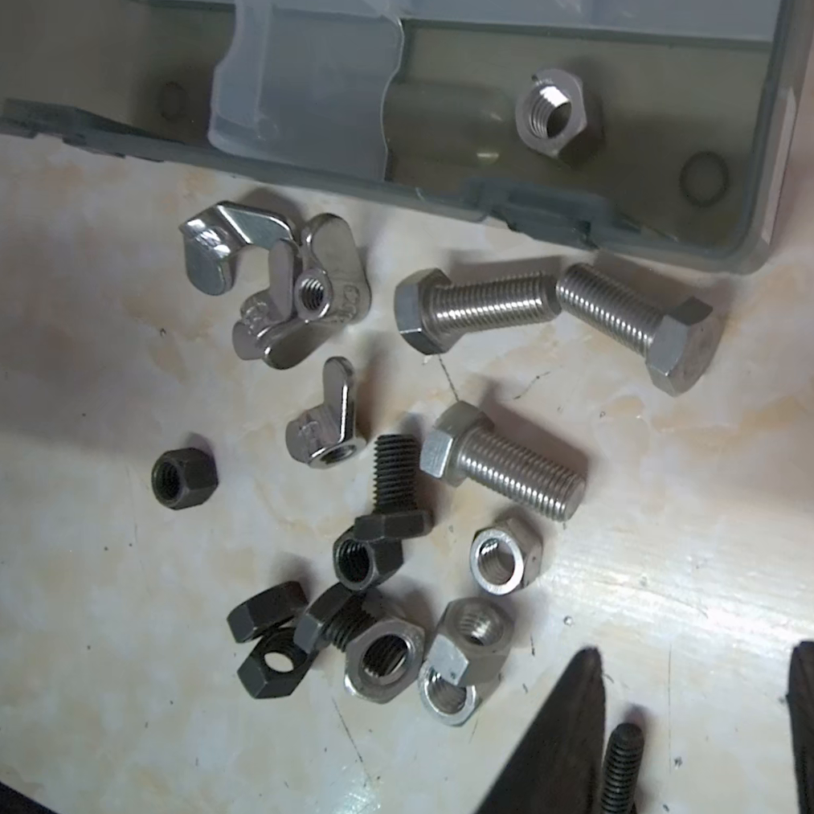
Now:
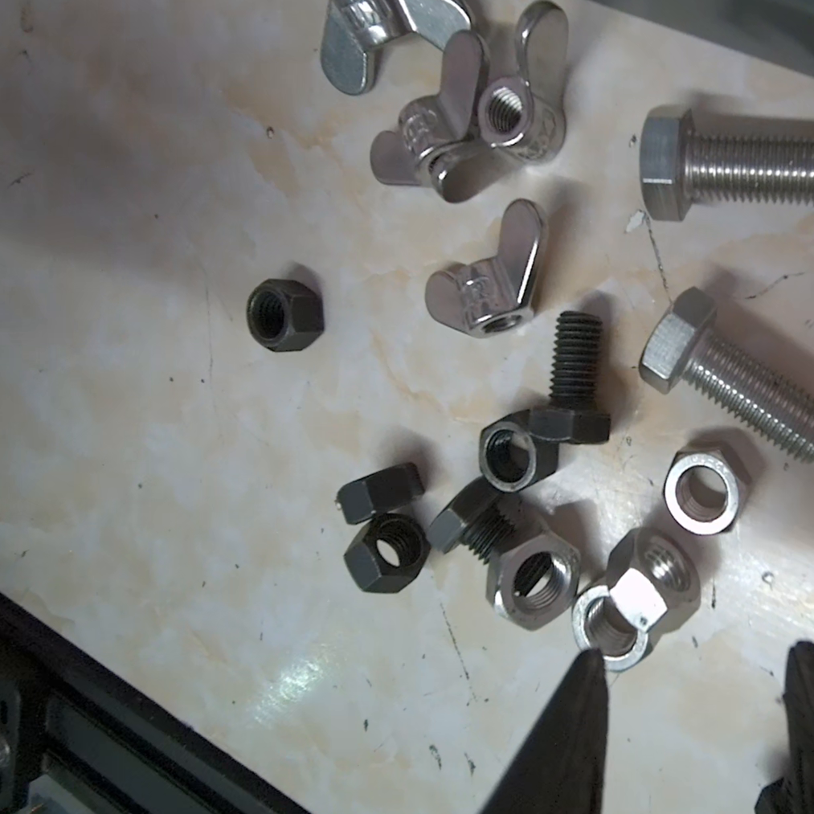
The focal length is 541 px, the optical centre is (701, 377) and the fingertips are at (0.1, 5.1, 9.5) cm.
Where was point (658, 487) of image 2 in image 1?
[470, 562]
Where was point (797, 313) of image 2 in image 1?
[550, 403]
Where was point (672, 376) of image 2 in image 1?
[448, 473]
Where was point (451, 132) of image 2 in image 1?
[279, 315]
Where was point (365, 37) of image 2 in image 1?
[214, 254]
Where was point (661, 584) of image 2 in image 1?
[469, 642]
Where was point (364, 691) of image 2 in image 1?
[283, 793]
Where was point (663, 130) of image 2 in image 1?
[407, 294]
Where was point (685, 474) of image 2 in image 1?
[484, 547]
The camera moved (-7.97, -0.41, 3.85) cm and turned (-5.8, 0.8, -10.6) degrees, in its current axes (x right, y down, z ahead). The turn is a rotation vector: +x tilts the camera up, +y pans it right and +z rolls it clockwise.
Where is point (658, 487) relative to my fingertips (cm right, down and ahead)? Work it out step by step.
In image 1: (470, 562)
Lens distortion: small
Without the rotation = (470, 562) rotated by (5.8, -0.8, 10.6) degrees = (442, 459)
Parallax in x = 442 - 658 = -216 px
Pixels from centre = 442 - 701 = -259 px
Depth = (focal length * move right - pixels from centre * move ahead) / parallax = (541 * (-7.97) - (-259) * 3.85) / (-216) = (-4311.77 - (-997.15)) / (-216) = -3314.62 / (-216) = 15.3 cm
Right of the camera ~ -1.2 cm
Down from the camera ~ 2.9 cm
Offset = (right, down, depth) - fingertips = (-1.2, 2.9, 15.3) - (0.1, 5.1, 9.5) = (-1.3, -2.2, 5.8) cm
Between the fingers? no
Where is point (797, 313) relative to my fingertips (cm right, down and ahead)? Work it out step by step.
In image 1: (550, 403)
Lens distortion: small
Without the rotation = (550, 403) rotated by (5.8, -0.8, 10.6) degrees = (544, 319)
Parallax in x = 544 - 797 = -253 px
Pixels from centre = 544 - 701 = -157 px
Depth = (focal length * move right - pixels from centre * move ahead) / parallax = (541 * (-7.97) - (-157) * 3.85) / (-253) = (-4311.77 - (-604.45)) / (-253) = -3707.32 / (-253) = 14.7 cm
Right of the camera = (x - centre x) * depth / focal length = (797 - 701) * 14.7 / 541 = 2.6 cm
Down from the camera = (y - centre y) * depth / focal length = (313 - 377) * 14.7 / 541 = -1.7 cm
Offset = (right, down, depth) - fingertips = (2.6, -1.7, 14.7) - (0.1, 5.1, 9.5) = (2.5, -6.8, 5.2) cm
Between the fingers? no
